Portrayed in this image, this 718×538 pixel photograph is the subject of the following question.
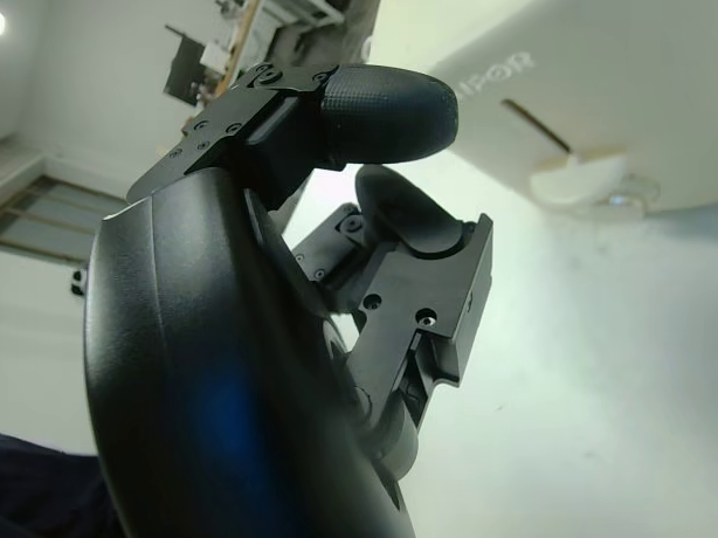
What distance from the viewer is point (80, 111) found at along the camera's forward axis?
9.700 ft

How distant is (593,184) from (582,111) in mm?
42

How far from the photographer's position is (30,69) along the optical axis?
2.738 m

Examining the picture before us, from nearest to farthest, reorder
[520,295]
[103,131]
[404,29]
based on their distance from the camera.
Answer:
[404,29] < [520,295] < [103,131]

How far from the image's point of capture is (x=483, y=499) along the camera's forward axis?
22.9 centimetres

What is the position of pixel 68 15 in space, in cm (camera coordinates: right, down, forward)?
(-230.8, -201.0, 259.4)

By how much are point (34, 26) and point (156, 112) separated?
1.042 meters

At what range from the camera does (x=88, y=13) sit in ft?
8.529

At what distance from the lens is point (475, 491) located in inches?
9.26

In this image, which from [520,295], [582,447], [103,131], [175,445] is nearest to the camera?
[175,445]

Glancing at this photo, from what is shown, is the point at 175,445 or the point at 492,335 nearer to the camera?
the point at 175,445

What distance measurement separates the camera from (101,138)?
310.1 centimetres

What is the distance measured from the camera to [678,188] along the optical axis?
0.157 m

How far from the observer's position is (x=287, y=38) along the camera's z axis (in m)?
3.073

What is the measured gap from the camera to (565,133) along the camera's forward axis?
0.137 meters

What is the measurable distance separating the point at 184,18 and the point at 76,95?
3.856ft

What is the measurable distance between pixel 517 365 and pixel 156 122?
12.055ft

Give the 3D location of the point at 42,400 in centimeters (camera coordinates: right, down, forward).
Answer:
(-164.0, 68.3, 175.3)

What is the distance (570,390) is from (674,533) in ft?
0.240

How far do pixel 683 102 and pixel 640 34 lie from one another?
36 mm

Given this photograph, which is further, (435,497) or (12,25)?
(12,25)

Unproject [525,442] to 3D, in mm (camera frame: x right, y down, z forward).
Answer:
(102, 106, 215)

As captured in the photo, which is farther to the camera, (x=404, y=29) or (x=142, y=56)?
(x=142, y=56)
